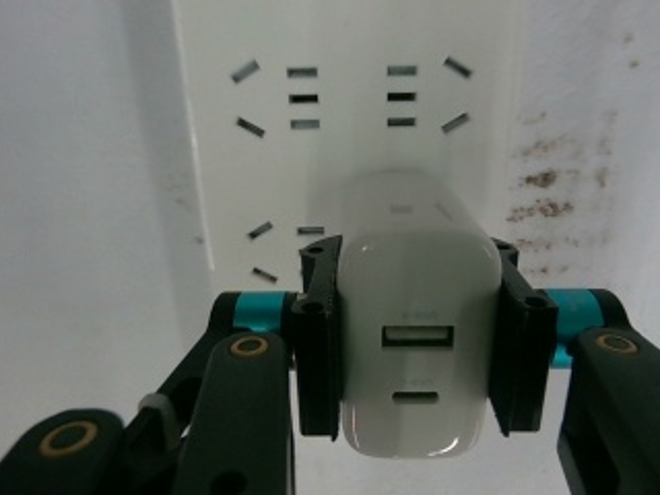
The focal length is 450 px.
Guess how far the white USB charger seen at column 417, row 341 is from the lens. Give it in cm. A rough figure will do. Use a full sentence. The estimated depth of the white USB charger seen at column 417, row 341 from the camera is 8 centimetres.
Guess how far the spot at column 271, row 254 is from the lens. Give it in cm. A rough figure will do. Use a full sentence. The estimated depth of the spot at column 271, row 254 from the camera is 13 centimetres.
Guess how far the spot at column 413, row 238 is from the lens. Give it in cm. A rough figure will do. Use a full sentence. The estimated depth of the spot at column 413, row 238 from the camera is 8 centimetres.
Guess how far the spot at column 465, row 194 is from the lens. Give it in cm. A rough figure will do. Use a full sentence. The estimated depth of the spot at column 465, row 194 from the camera is 12 centimetres.
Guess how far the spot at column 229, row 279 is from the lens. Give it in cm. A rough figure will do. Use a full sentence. The estimated depth of the spot at column 229, row 279 from the camera is 13 centimetres.
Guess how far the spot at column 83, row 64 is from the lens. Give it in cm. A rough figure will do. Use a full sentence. The estimated depth of the spot at column 83, row 64 from the camera is 14 centimetres.
